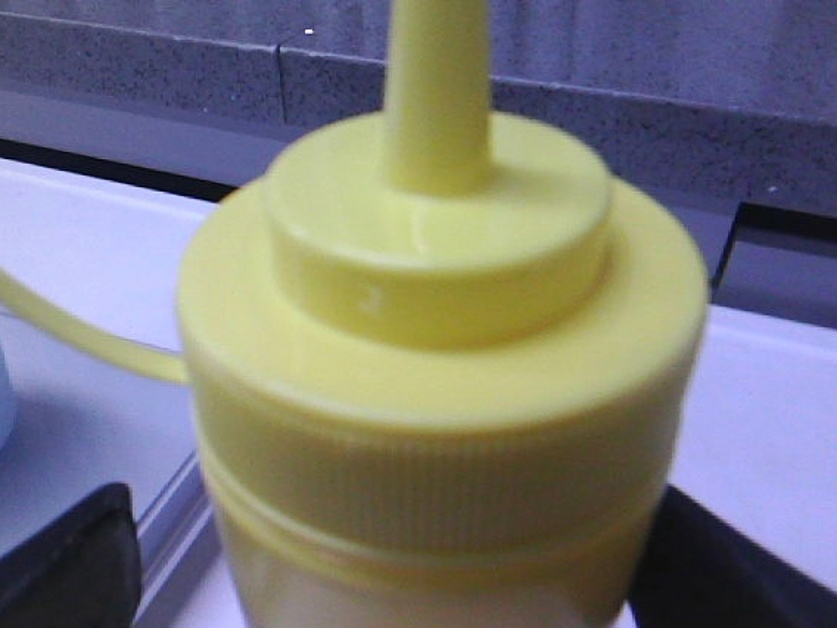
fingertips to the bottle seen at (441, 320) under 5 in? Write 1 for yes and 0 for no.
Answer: 1
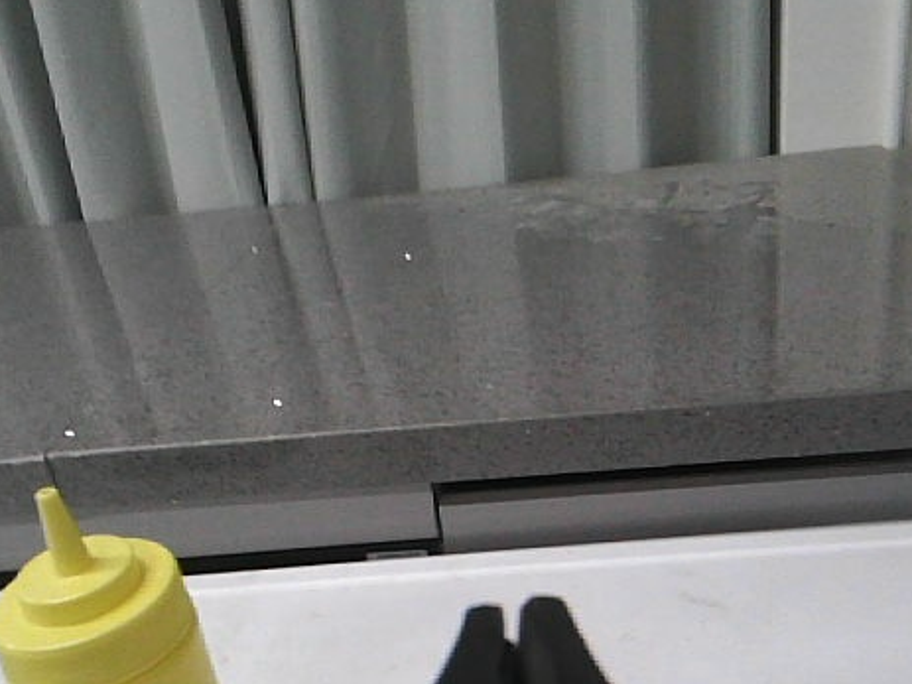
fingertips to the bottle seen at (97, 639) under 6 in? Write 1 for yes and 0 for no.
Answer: 0
